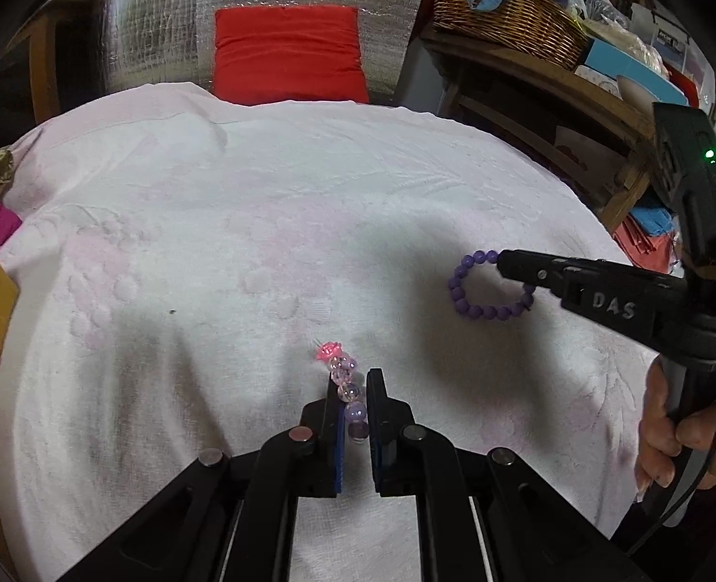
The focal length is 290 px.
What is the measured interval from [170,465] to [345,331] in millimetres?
117

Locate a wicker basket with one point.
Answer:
(506, 17)

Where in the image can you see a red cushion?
(287,53)

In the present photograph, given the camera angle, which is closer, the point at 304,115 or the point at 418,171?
the point at 418,171

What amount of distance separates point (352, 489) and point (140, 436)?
4.15 inches

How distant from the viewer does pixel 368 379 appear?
4.34 inches

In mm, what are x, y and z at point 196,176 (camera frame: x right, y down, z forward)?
(-157, -114, 236)

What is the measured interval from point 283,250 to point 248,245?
0.026m

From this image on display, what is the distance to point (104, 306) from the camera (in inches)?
5.35

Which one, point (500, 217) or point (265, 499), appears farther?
point (500, 217)

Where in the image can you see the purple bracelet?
[469,290]

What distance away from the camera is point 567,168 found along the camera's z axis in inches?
23.78

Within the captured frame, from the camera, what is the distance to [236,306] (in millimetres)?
159

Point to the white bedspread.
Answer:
(257, 215)

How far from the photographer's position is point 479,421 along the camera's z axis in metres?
0.133

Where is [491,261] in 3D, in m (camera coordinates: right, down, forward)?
(0.105, -0.024, 0.211)

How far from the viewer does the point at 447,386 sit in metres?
0.144

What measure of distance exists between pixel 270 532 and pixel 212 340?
124 millimetres

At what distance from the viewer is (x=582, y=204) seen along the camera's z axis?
442 mm

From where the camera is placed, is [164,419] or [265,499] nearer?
[265,499]

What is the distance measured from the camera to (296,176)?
24.9cm
